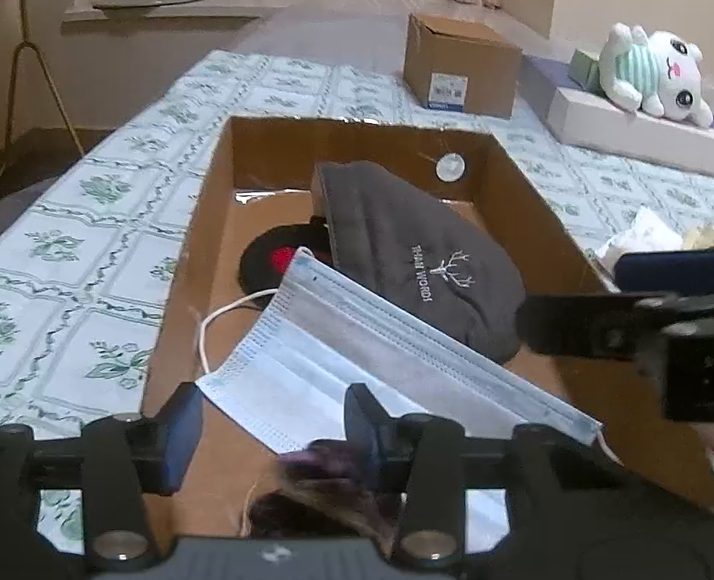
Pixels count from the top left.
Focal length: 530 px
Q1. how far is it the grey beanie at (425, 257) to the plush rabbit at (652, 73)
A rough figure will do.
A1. Roughly 0.54 meters in a straight line.

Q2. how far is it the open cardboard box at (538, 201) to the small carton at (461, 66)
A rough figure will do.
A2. Roughly 0.37 meters in a straight line.

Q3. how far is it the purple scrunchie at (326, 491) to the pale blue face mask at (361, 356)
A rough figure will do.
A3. Roughly 0.09 meters in a straight line.

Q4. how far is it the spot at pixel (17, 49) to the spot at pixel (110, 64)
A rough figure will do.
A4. Roughly 0.33 meters in a straight line.

